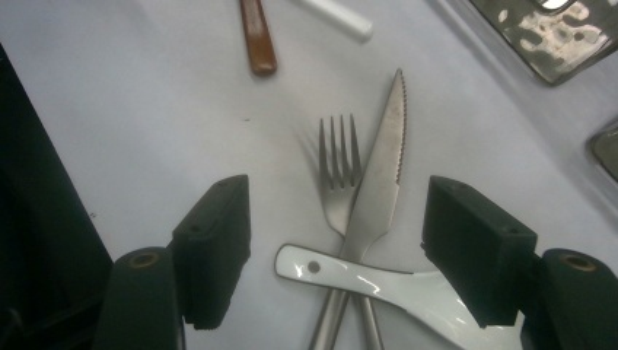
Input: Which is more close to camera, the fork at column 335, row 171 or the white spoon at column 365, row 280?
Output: The white spoon is in front.
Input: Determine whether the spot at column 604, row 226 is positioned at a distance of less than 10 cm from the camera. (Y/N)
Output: N
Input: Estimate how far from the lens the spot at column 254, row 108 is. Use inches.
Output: Maybe 7.3 in.
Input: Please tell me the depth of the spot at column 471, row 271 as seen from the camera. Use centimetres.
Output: The depth is 7.7 cm.
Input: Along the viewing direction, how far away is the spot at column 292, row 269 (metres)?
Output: The depth is 0.157 m.
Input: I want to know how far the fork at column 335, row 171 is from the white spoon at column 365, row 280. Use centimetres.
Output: It comes to 6.1 cm.
